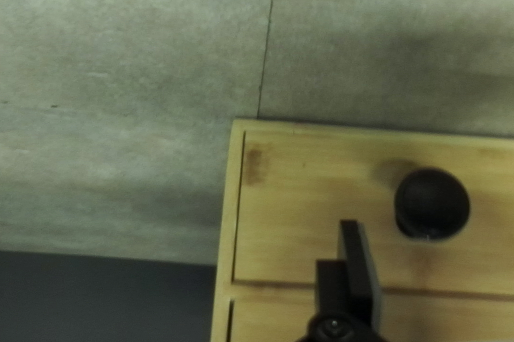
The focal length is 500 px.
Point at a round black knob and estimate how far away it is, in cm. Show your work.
Position in the image: (432, 206)
Edges: (394, 204), (469, 204)
Apparent span = 469 − 394 = 75 px
Actual span ≈ 3.0 cm
Distance from the camera = focal length × actual span ÷ apparent span = 500 × 3.0 ÷ 75 = 20.0 cm
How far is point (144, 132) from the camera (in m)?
0.254
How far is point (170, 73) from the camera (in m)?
0.205
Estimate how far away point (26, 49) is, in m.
0.194
